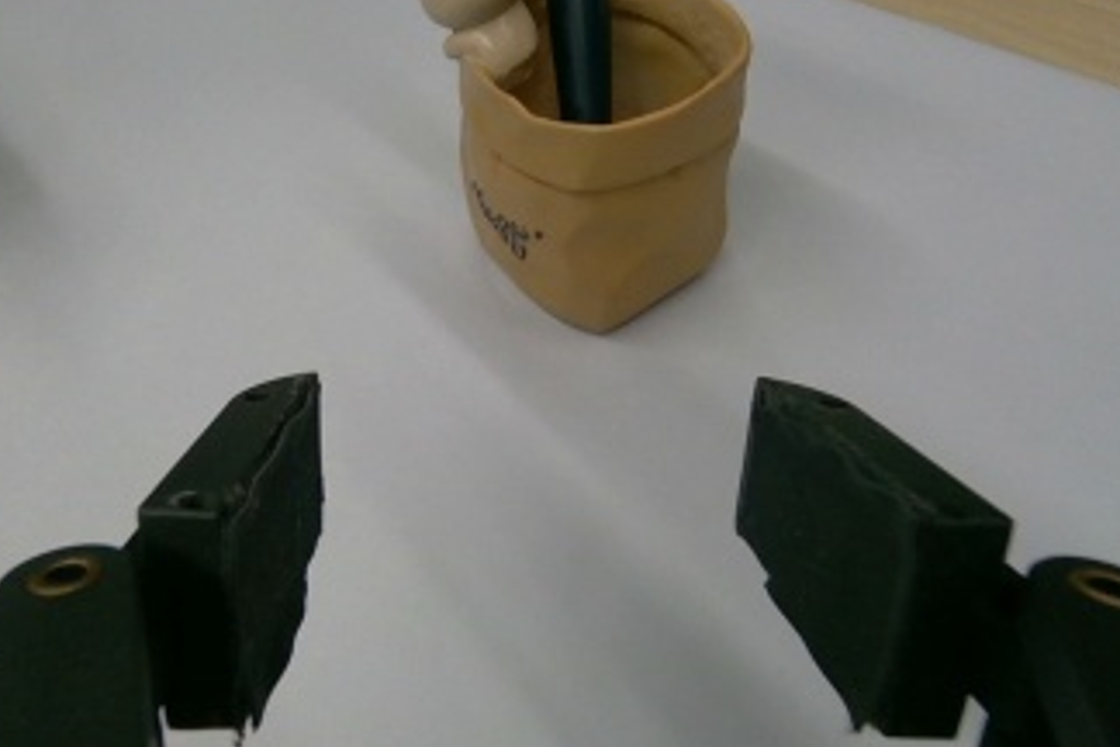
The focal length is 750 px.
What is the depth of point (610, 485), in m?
0.203
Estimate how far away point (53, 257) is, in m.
0.302
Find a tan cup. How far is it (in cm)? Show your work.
Position in the image: (596, 198)
Opposite edges: (466, 125), (726, 163)
Size in pixels = √((726 − 466)² + (163 − 125)²) = 263 px
Physical size ≈ 6.9 cm
Depth = focal length × physical size ÷ size in pixels = 750 × 6.9 ÷ 263 = 19.7 cm
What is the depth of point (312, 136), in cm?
31.5
